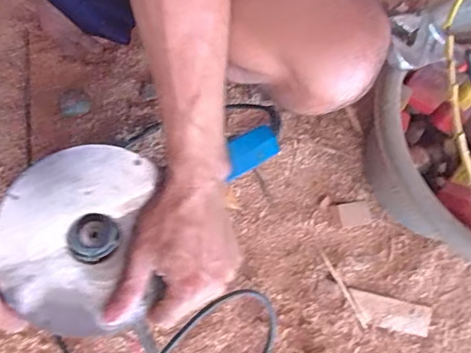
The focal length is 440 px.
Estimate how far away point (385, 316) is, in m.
0.54
